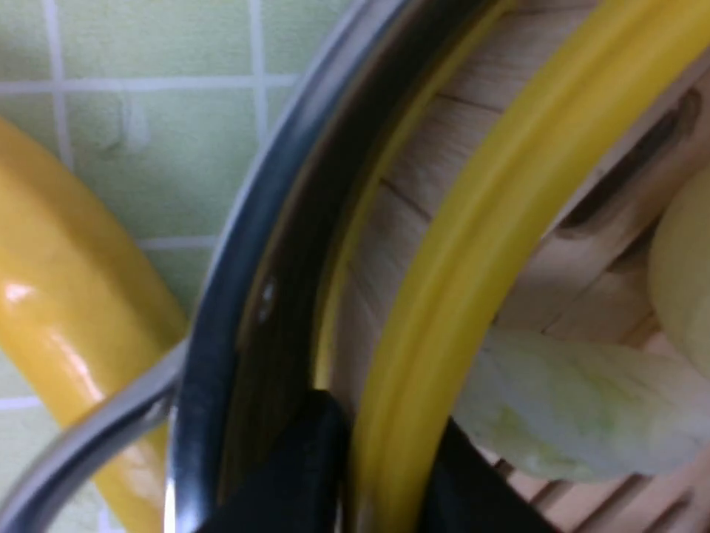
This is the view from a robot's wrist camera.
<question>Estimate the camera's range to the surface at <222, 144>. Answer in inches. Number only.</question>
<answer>6</answer>
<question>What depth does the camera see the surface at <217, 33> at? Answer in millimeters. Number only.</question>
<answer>151</answer>
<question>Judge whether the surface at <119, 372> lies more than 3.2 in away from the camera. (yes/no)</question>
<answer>yes</answer>
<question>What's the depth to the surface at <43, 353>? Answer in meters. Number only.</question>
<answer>0.13</answer>
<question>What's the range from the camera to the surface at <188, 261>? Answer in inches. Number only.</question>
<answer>6</answer>
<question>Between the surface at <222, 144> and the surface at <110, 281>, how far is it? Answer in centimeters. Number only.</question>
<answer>4</answer>
